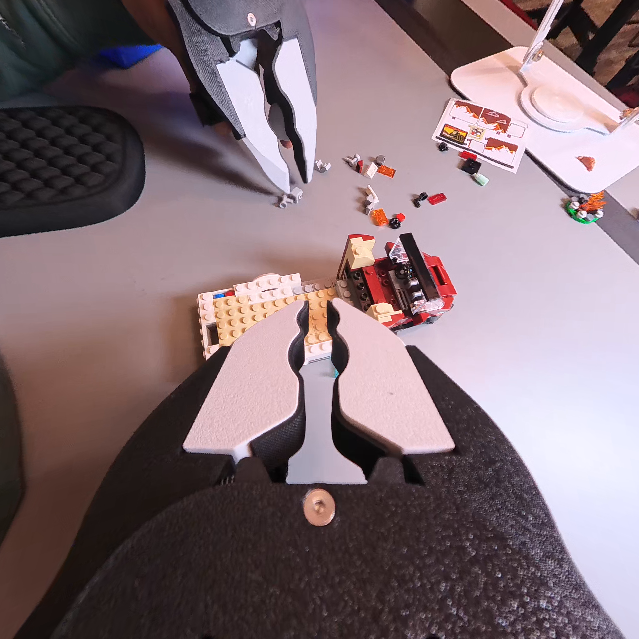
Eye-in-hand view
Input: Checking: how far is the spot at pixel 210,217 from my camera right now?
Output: around 23.8 cm
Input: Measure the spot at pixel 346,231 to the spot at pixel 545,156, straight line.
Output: around 25.3 cm
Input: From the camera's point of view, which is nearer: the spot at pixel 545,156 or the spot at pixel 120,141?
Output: the spot at pixel 120,141
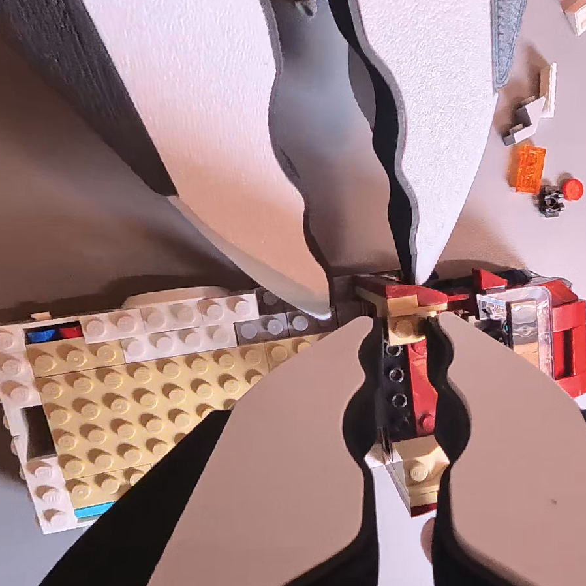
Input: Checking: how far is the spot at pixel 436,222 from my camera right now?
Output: around 12.9 cm
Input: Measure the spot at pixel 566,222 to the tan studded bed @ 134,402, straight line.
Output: around 16.5 cm
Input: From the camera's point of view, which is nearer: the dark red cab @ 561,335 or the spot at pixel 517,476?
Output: the spot at pixel 517,476
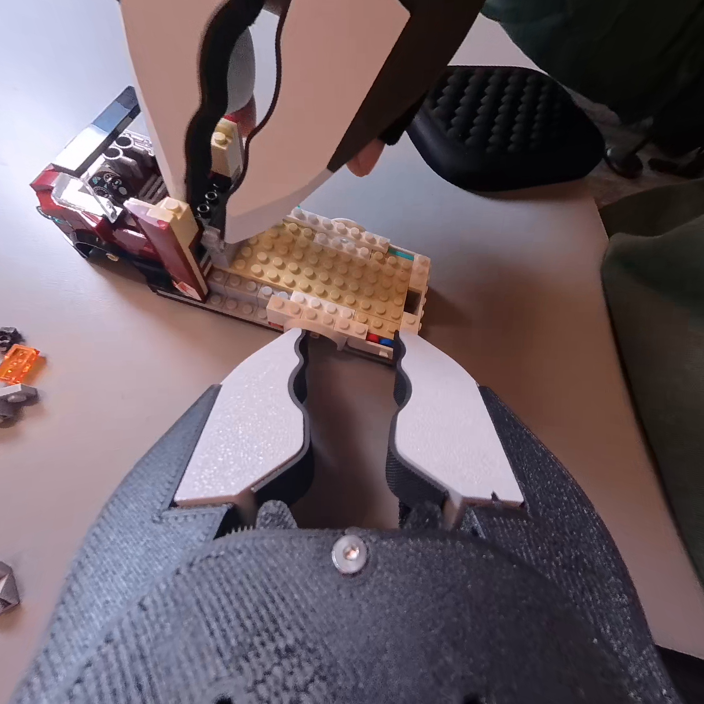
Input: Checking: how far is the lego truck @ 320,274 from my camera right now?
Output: around 15.0 cm
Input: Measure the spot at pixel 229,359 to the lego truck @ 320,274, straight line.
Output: around 6.2 cm
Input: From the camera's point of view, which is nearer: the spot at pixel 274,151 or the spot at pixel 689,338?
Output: the spot at pixel 274,151
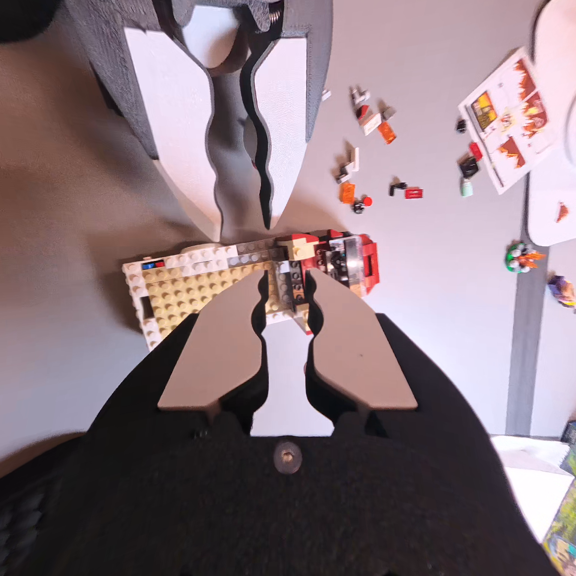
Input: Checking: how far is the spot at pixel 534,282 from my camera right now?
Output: around 28.2 cm
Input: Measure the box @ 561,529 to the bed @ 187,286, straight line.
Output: around 58.1 cm
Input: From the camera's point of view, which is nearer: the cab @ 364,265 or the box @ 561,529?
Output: the cab
